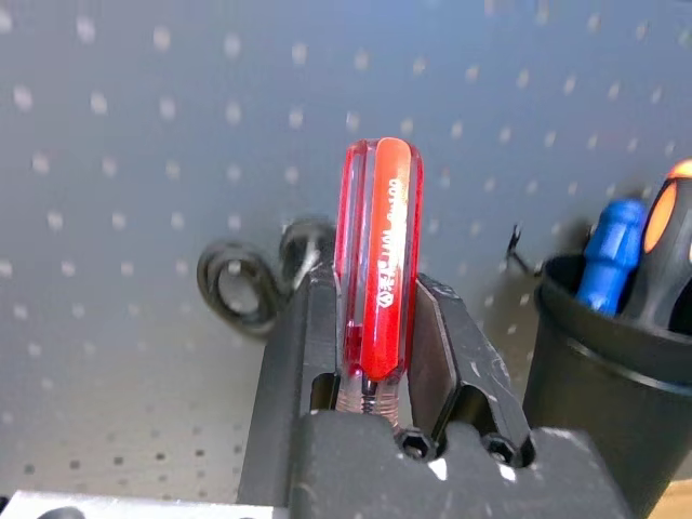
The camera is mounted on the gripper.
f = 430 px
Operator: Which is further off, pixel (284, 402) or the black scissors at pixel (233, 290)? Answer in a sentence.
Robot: Between the black scissors at pixel (233, 290) and pixel (284, 402), the one that lies farther from the camera is the black scissors at pixel (233, 290).
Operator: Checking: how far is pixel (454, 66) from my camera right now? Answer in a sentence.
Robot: The camera sees pixel (454, 66) at a depth of 17.2 cm.
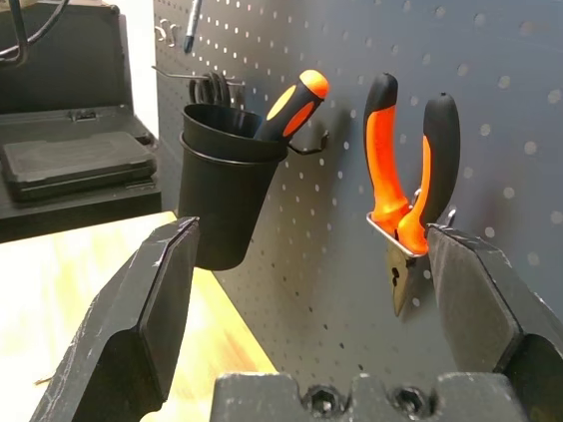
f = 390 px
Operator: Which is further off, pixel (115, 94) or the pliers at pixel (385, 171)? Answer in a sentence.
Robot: Between the pliers at pixel (385, 171) and pixel (115, 94), the one that lies farther from the camera is pixel (115, 94).
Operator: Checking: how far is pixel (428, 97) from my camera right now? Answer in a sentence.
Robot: The camera sees pixel (428, 97) at a depth of 23.1 cm.
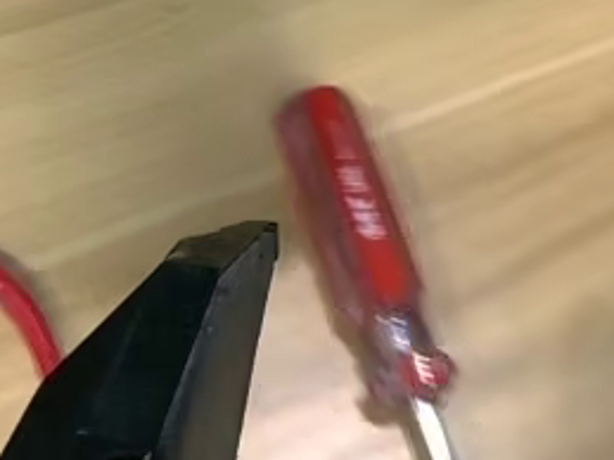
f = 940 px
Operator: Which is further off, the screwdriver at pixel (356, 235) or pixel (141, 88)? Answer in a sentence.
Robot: Between pixel (141, 88) and the screwdriver at pixel (356, 235), the one that lies farther from the camera is pixel (141, 88).
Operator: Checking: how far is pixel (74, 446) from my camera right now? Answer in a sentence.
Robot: The camera sees pixel (74, 446) at a depth of 8.5 cm.
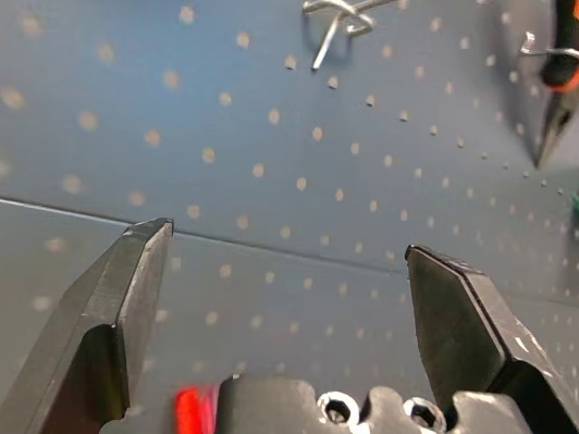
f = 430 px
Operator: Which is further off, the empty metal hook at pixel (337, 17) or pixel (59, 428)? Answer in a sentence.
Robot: Between pixel (59, 428) and the empty metal hook at pixel (337, 17), the one that lies farther from the camera is the empty metal hook at pixel (337, 17).
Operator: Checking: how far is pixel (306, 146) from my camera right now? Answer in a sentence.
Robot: The camera sees pixel (306, 146) at a depth of 20.4 cm.
